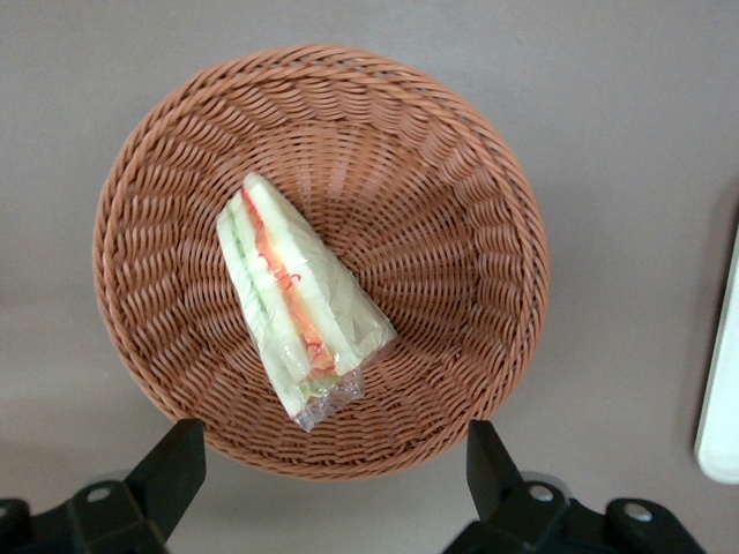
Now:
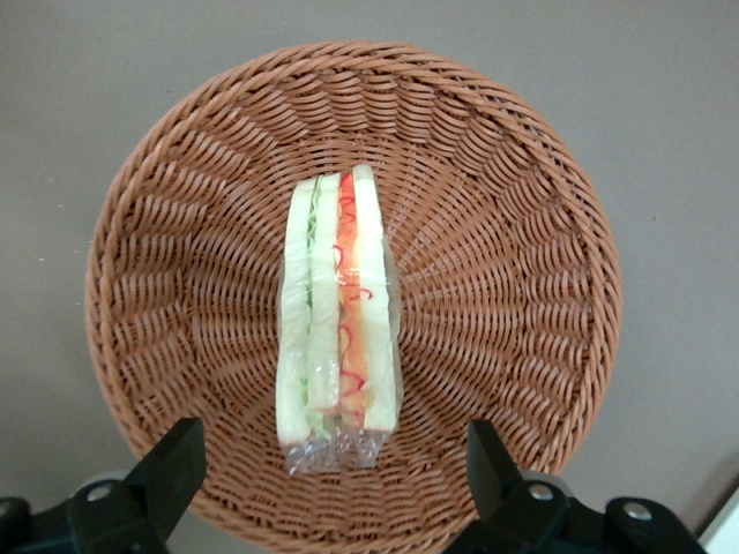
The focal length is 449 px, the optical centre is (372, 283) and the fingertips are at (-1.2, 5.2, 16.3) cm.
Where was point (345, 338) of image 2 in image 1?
[297, 320]
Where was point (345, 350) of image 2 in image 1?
[301, 329]
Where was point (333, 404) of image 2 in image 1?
[309, 371]
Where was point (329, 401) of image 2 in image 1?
[305, 370]
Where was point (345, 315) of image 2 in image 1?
[288, 303]
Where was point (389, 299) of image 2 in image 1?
[315, 272]
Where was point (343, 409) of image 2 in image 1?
[319, 370]
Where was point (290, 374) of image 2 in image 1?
[273, 367]
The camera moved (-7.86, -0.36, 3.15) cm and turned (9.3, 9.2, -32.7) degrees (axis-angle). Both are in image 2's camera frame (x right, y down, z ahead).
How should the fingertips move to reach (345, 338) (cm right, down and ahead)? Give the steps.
Match in image 1: (297, 320)
Lens distortion: small
Without the rotation = (297, 320) rotated by (-9.3, -9.2, 32.7) degrees = (192, 323)
Parallax in x = 192 − 345 = -153 px
Pixels from centre = 192 − 372 = -180 px
Depth = (focal length × move right − pixels from centre × move ahead) ÷ parallax = (449 × (-7.86) − (-180) × 3.15) ÷ (-153) = (-3529.14 − (-567)) ÷ (-153) = -2962.14 ÷ (-153) = 19.4 cm
Right of the camera = (x − centre x) × depth ÷ focal length = (345 − 372) × 19.4 ÷ 449 = -1.2 cm
Down from the camera = (y − centre y) × depth ÷ focal length = (338 − 283) × 19.4 ÷ 449 = 2.4 cm
Offset = (right, down, depth) − fingertips = (-1.2, 2.4, 19.4) − (-1.2, 5.2, 16.3) = (0.0, -2.8, 3.1) cm
Between the fingers? no
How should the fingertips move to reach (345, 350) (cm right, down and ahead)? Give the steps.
Match in image 1: (301, 329)
Lens distortion: small
Without the rotation = (301, 329) rotated by (-9.3, -9.2, 32.7) degrees = (190, 334)
Parallax in x = 190 − 345 = -155 px
Pixels from centre = 190 − 372 = -182 px
Depth = (focal length × move right − pixels from centre × move ahead) ÷ parallax = (449 × (-7.86) − (-182) × 3.15) ÷ (-155) = (-3529.14 − (-573.3)) ÷ (-155) = -2955.84 ÷ (-155) = 19.1 cm
Right of the camera = (x − centre x) × depth ÷ focal length = (345 − 372) × 19.1 ÷ 449 = -1.1 cm
Down from the camera = (y − centre y) × depth ÷ focal length = (350 − 283) × 19.1 ÷ 449 = 2.9 cm
Offset = (right, down, depth) − fingertips = (-1.1, 2.9, 19.1) − (-1.2, 5.2, 16.3) = (0.1, -2.3, 2.8) cm
Between the fingers? no
